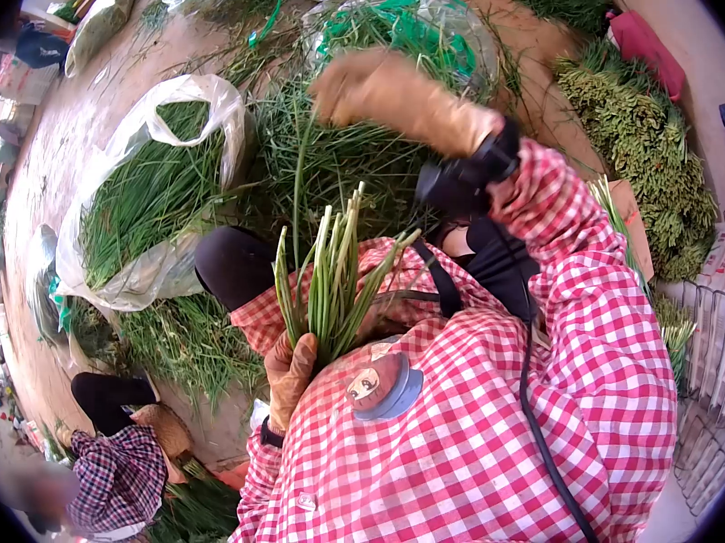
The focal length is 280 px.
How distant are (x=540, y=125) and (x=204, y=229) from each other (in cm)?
98.6

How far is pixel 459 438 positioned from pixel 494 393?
0.037m

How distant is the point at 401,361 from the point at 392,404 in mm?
46

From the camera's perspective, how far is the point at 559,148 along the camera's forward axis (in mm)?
672

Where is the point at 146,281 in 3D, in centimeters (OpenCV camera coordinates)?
(-51.0, 2.8, 51.8)

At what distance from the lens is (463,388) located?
0.543 ft

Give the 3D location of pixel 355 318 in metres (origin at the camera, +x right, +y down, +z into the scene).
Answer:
(-0.007, 0.048, 0.282)

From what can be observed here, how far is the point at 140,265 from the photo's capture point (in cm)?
50.7

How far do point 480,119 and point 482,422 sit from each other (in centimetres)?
20.9

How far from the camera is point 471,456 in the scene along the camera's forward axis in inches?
5.00

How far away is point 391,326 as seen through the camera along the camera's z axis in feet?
1.092

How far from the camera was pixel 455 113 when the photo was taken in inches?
6.86

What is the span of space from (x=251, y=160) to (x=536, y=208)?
738 millimetres

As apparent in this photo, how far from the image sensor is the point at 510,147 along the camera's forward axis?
0.596 feet

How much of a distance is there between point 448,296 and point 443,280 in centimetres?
2.8

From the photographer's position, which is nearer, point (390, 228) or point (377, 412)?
point (377, 412)

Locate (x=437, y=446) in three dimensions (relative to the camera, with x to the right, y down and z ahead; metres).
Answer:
(0.044, 0.104, 0.138)

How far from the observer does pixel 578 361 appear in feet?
0.466

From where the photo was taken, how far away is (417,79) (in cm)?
16.9
